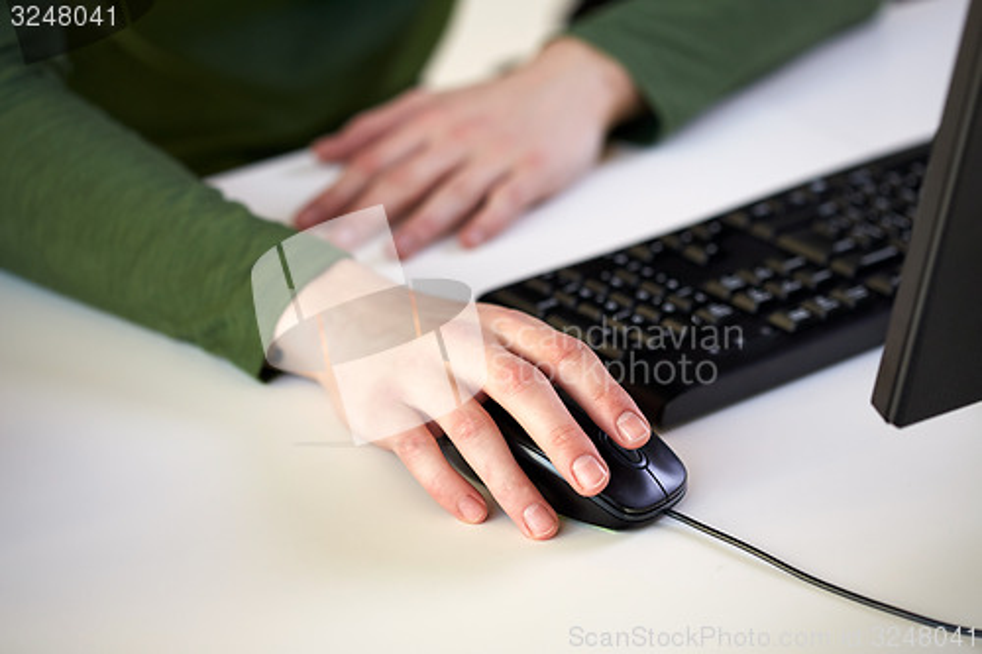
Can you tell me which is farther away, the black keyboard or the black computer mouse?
The black keyboard
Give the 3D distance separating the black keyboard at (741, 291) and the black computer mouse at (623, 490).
15.9 cm
